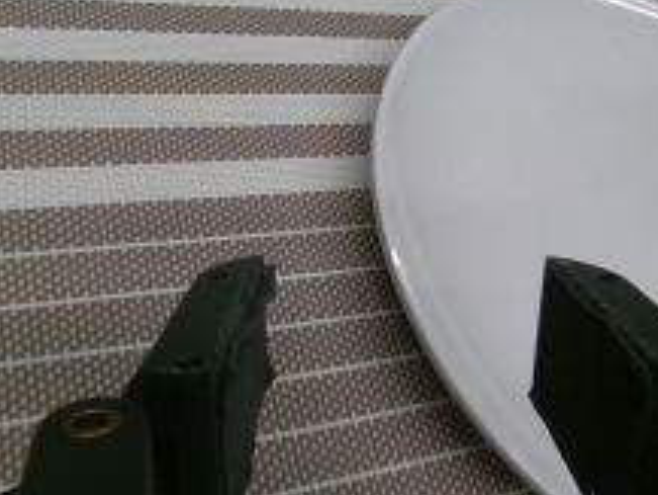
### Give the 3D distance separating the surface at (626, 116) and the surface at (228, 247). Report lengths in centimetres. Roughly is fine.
15 centimetres

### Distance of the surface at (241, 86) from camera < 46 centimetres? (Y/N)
Y

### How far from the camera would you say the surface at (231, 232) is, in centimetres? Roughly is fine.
17 centimetres

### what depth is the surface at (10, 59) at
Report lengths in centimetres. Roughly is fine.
17 centimetres

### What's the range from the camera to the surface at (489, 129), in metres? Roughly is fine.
0.21 metres

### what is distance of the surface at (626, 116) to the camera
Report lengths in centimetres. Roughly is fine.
23 centimetres

